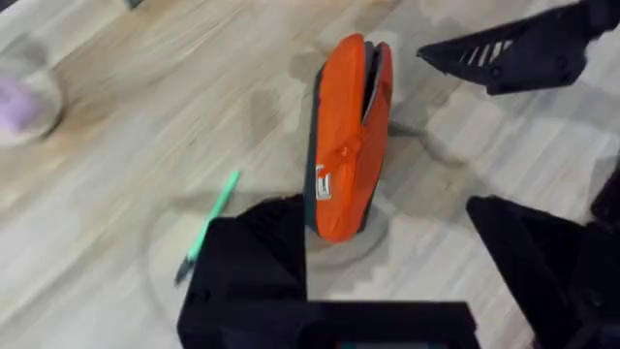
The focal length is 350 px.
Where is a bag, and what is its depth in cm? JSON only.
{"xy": [352, 106], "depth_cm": 35.2}
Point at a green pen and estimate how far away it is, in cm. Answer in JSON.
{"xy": [218, 208], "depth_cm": 40.5}
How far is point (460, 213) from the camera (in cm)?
45.6
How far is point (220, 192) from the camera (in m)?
0.41
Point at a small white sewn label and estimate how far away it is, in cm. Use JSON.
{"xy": [324, 189], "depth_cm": 37.2}
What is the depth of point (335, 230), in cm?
37.0
